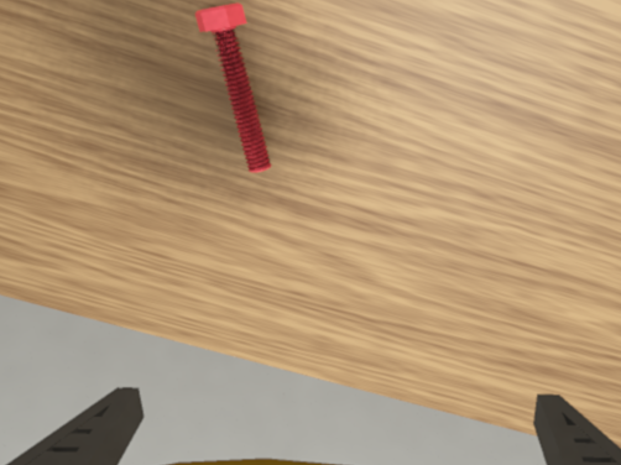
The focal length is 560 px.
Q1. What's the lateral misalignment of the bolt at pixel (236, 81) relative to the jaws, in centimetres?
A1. Left by 8.1 centimetres.

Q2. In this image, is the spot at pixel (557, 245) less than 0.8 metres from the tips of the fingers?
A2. Yes.

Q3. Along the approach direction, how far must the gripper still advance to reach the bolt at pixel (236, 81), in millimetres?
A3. Approx. 254 millimetres.

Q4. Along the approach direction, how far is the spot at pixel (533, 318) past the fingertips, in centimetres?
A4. Approx. 28.0 centimetres.

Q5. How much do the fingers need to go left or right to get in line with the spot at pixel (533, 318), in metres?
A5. Right by 0.123 metres.

